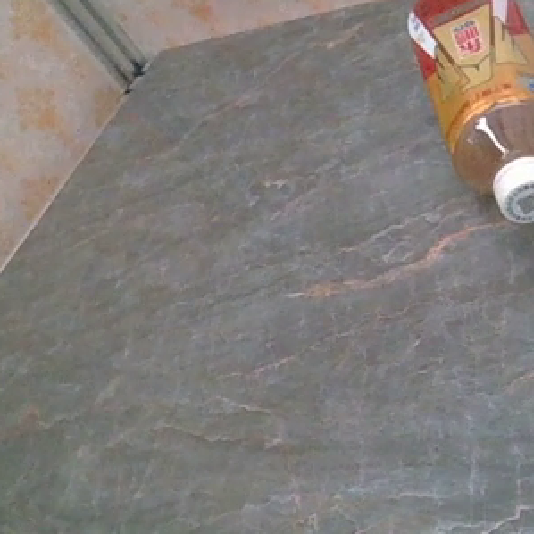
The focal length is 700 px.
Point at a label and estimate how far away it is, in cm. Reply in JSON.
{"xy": [477, 50], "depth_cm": 38.0}
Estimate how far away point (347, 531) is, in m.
0.33
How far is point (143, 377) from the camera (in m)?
0.46
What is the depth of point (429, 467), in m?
0.33
